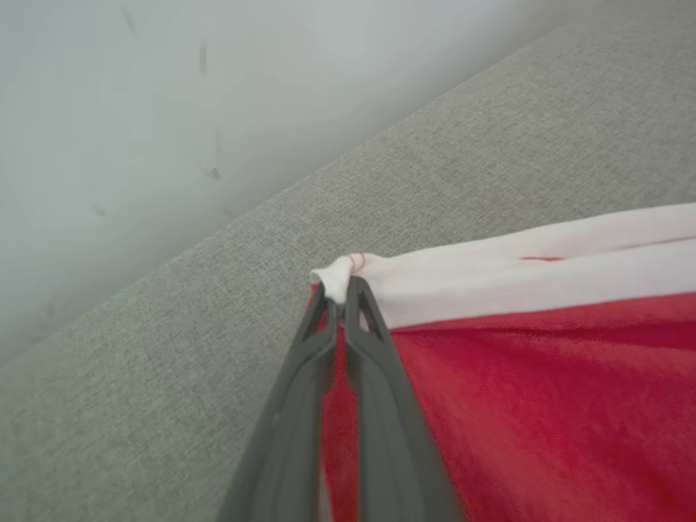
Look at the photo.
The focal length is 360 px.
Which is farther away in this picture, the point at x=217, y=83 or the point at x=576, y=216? My answer is the point at x=217, y=83.
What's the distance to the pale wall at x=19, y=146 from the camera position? It's roughly 17.6cm from the lens.
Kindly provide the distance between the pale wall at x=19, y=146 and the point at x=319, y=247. That's roughly 17.7cm.
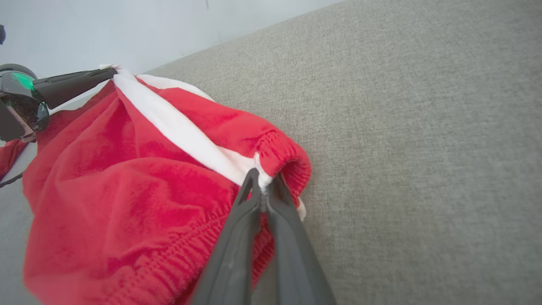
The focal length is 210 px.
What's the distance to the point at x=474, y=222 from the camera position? It's roughly 7.3cm from the lens.
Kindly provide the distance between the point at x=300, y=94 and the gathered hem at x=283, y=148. That's roughly 6.0cm.
